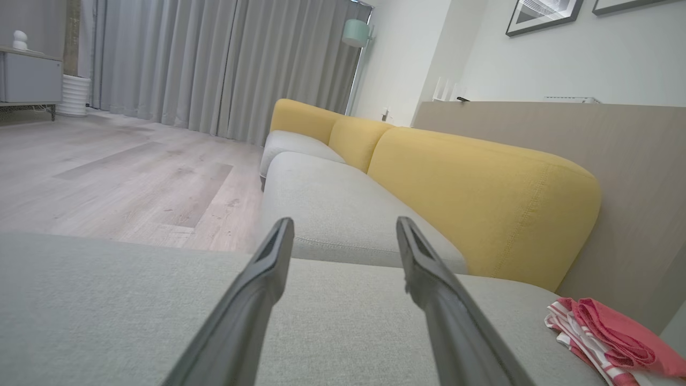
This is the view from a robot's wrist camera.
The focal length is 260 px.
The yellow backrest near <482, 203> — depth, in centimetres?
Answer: 78.9 centimetres
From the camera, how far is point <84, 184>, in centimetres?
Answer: 119.4 centimetres
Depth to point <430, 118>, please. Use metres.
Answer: 1.708 metres
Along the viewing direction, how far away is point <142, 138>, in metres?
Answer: 2.237 metres
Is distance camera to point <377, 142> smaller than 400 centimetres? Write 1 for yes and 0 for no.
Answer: 1
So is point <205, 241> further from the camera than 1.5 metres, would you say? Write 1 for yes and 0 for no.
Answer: 0
